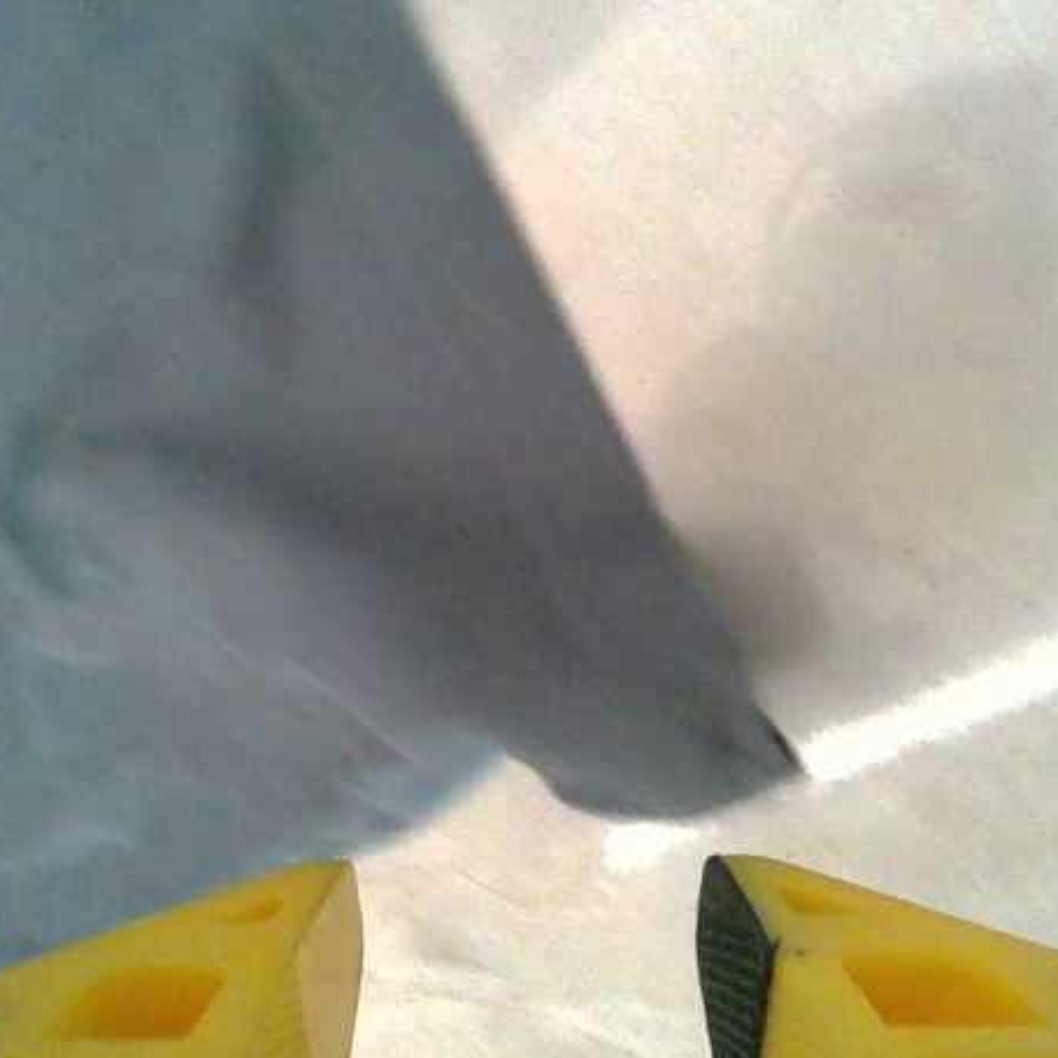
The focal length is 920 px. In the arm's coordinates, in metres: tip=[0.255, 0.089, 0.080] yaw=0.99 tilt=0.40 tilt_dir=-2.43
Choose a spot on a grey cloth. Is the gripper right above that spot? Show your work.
Grey cloth: pixel (217, 512)
Spot straight below the gripper: (680, 640)
Error right in the image ~ -0.094 m
Error up in the image ~ 0.012 m
Image right, in the arm's axes = (cos(yaw), sin(yaw)) = (cos(0.99), sin(0.99)) = (0.549, 0.836)
Image up, in the arm's axes = (-sin(yaw), cos(yaw)) = (-0.836, 0.549)
Move = error right * image right + error up * image up = -0.094 * (0.549, 0.836) + 0.012 * (-0.836, 0.549) = (-0.062, -0.072) m
Goal = tip + move = (0.255, 0.089) + (-0.062, -0.072) = (0.193, 0.017) m
Distance to move = sqrt((-0.062)**2 + (-0.072)**2) = 0.095 m
Lined up (within 0.02 m)? 0.095 >= 0.02, so no
